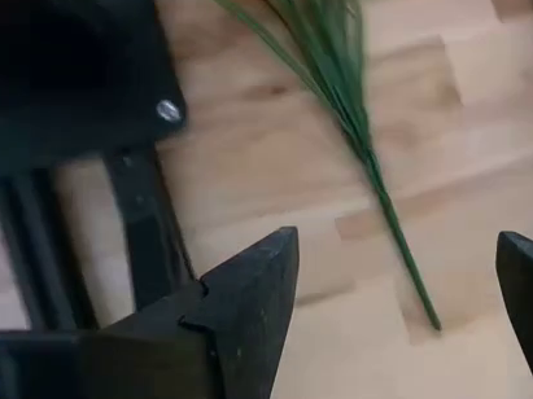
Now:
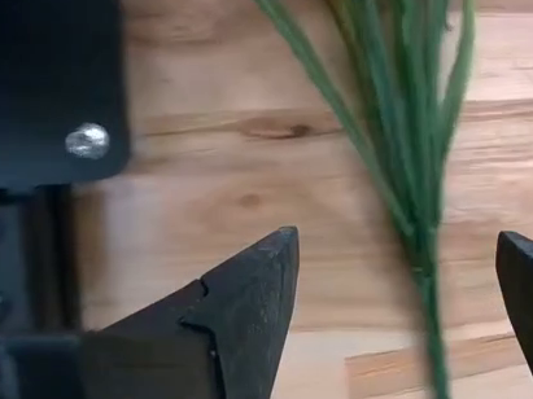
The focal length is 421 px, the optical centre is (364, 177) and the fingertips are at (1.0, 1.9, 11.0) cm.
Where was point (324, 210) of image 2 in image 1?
[302, 133]
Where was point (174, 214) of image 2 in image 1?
[218, 151]
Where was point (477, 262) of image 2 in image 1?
[398, 146]
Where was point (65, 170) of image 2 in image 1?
[155, 131]
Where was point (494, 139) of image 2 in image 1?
[392, 71]
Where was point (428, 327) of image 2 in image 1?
[380, 193]
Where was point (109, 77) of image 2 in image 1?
[171, 75]
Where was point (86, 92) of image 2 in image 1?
[157, 82]
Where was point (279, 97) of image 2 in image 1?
[263, 75]
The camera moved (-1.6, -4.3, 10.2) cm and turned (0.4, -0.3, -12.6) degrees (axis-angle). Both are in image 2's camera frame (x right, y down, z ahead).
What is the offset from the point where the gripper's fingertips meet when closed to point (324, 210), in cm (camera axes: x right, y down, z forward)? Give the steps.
In image 1: (302, 133)
Lens distortion: small
With the camera's turn undone = (302, 133) rotated by (-0.4, 0.3, 12.6) degrees = (315, 124)
Shift in y = 124 − 210 = -86 px
Pixels from centre = 124 − 177 = -53 px
Depth = (focal length × move down − pixels from centre × move ahead) ÷ shift = (421 × (-4.3) − (-53) × 10.2) ÷ (-86) = (-1810.3 − (-540.6)) ÷ (-86) = -1269.7 ÷ (-86) = 14.8 cm
Right of the camera = (x − centre x) × depth ÷ focal length = (324 − 364) × 14.8 ÷ 421 = -1.4 cm
Down from the camera = (y − centre y) × depth ÷ focal length = (210 − 177) × 14.8 ÷ 421 = 1.2 cm
Offset = (right, down, depth) − fingertips = (-1.4, 1.2, 14.8) − (1.0, 1.9, 11.0) = (-2.4, -0.7, 3.8) cm
Between the fingers? no
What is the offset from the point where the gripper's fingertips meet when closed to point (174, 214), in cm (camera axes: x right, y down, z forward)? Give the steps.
In image 1: (218, 151)
Lens distortion: small
With the camera's turn undone = (218, 151) rotated by (-0.4, 0.3, 12.6) degrees = (229, 123)
Shift in y = 123 − 214 = -91 px
Pixels from centre = 123 − 177 = -54 px
Depth = (focal length × move down − pixels from centre × move ahead) ÷ shift = (421 × (-4.3) − (-54) × 10.2) ÷ (-91) = (-1810.3 − (-550.8)) ÷ (-91) = -1259.5 ÷ (-91) = 13.8 cm
Right of the camera = (x − centre x) × depth ÷ focal length = (174 − 364) × 13.8 ÷ 421 = -6.2 cm
Down from the camera = (y − centre y) × depth ÷ focal length = (214 − 177) × 13.8 ÷ 421 = 1.2 cm
Offset = (right, down, depth) − fingertips = (-6.2, 1.2, 13.8) − (1.0, 1.9, 11.0) = (-7.2, -0.7, 2.8) cm
Between the fingers? no
